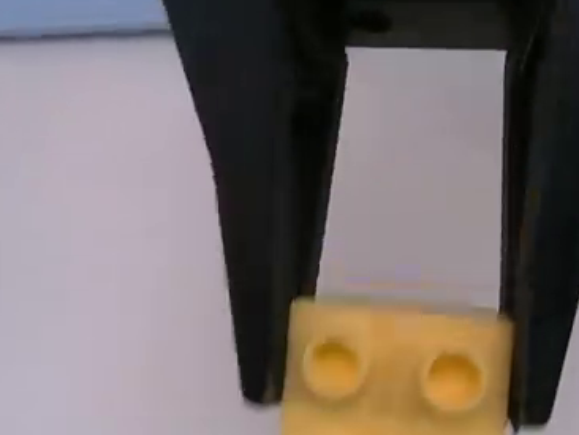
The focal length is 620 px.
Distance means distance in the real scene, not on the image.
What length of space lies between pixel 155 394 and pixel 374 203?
0.550ft

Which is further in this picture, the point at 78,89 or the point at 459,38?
the point at 78,89

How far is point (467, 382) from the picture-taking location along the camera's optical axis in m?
0.077

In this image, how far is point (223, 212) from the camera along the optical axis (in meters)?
0.080

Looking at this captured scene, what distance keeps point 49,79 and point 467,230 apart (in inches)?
12.16

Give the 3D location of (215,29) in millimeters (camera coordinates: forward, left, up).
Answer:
(77, 8, 22)

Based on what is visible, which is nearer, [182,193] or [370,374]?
[370,374]

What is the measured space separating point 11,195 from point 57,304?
89 mm

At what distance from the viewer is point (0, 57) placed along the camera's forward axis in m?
0.479

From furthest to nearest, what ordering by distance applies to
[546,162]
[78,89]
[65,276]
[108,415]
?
[78,89]
[65,276]
[108,415]
[546,162]

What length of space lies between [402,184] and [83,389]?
21.9 centimetres

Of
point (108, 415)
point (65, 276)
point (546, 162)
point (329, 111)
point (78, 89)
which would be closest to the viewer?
point (546, 162)

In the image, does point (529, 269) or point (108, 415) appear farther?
point (108, 415)

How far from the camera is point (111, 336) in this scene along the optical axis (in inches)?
13.94

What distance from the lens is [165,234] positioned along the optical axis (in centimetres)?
38.4

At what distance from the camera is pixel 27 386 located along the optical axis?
345mm

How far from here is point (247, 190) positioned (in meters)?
0.079

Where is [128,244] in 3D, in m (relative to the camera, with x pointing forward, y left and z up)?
(0.384, 0.095, -0.017)

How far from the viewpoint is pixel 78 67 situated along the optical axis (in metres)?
0.466

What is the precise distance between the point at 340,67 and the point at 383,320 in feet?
0.204

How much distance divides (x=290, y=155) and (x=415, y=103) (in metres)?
0.350

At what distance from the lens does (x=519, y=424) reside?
0.075m

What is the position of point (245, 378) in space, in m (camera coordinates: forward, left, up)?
(0.083, 0.006, -0.022)
